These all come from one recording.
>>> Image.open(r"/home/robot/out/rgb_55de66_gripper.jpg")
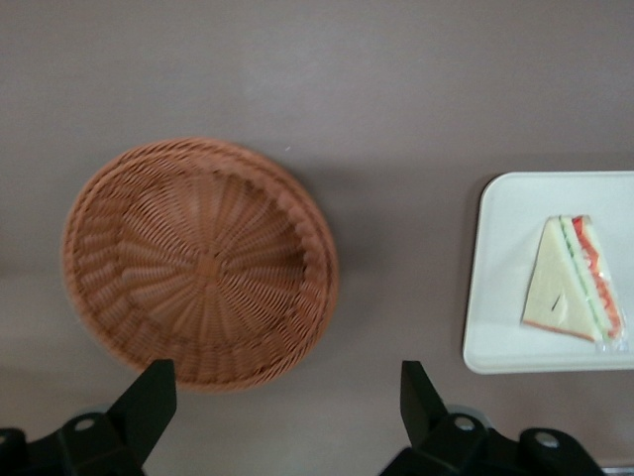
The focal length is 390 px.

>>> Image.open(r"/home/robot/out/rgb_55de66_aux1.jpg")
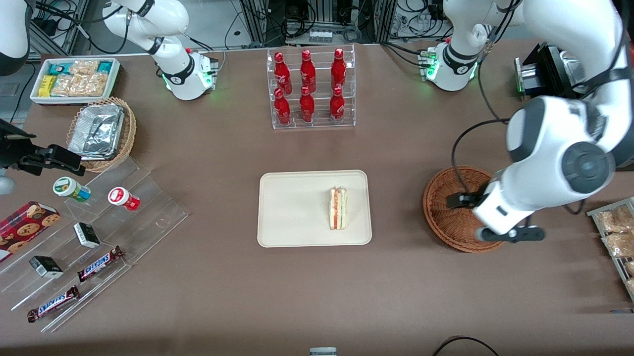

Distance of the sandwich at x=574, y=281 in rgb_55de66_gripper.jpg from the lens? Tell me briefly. 42.7 cm, roughly.
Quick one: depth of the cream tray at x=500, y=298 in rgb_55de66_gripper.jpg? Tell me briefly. Its depth is about 48.7 cm.
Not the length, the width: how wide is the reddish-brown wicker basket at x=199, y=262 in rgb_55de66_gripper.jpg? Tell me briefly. Just about 29.1 cm.
